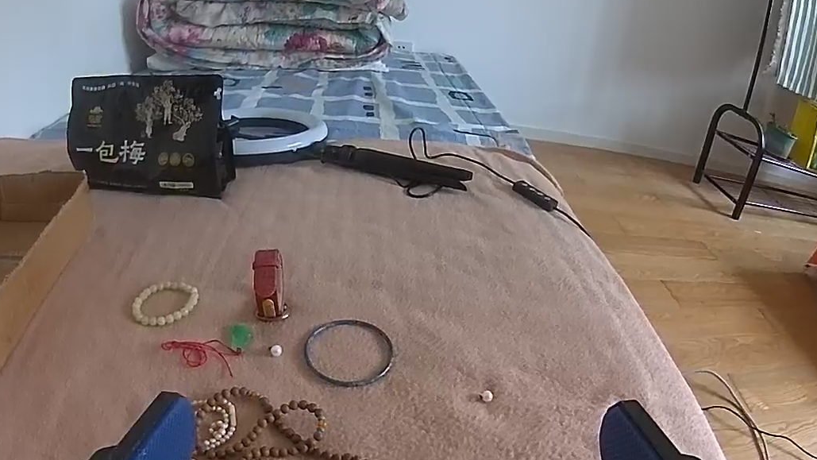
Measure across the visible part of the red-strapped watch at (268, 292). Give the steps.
Real size ≈ 5.9 cm
Opposite edges: (266, 250), (271, 321)
Apparent size = √((271 - 266)² + (321 - 250)²) = 71 px
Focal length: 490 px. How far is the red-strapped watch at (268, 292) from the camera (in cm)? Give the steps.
Distance from the camera = focal length × real size / apparent size = 490 × 5.9 / 71 = 40.7 cm
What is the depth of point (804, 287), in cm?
117.4
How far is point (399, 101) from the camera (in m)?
1.056
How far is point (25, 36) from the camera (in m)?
0.707
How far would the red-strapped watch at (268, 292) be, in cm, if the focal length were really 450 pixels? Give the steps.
Distance from the camera = focal length × real size / apparent size = 450 × 5.9 / 71 = 37.4 cm
